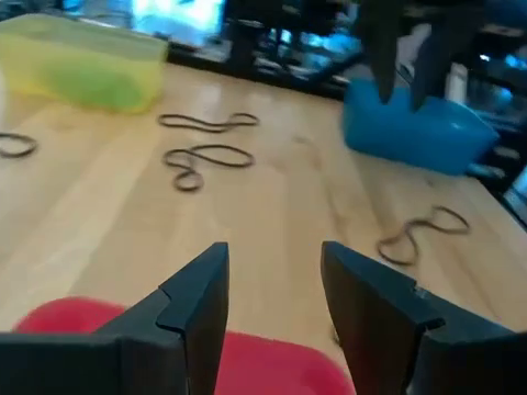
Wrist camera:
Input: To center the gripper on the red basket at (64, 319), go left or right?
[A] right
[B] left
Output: [B]
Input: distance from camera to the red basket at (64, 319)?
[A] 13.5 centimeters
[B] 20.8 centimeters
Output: [A]
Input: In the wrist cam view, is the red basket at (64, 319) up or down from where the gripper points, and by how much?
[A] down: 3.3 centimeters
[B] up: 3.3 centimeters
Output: [A]
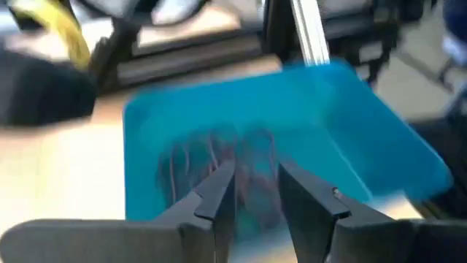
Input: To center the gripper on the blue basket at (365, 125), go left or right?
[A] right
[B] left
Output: [A]
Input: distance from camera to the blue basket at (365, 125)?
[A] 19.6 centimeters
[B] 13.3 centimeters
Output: [A]
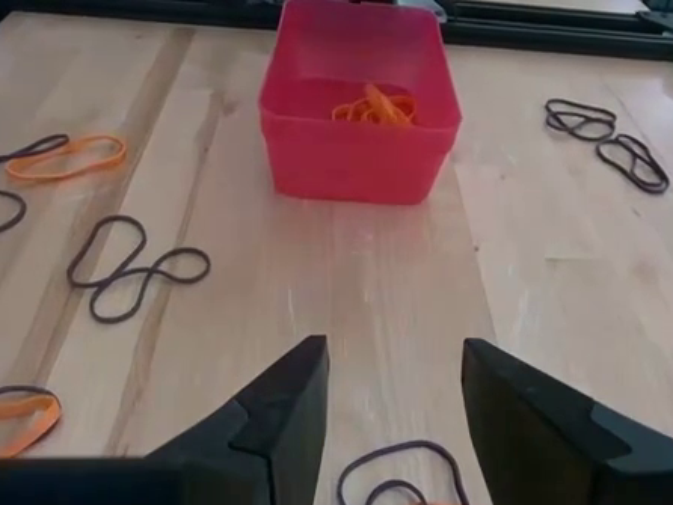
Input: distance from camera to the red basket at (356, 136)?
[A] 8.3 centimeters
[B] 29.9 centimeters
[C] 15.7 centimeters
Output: [B]
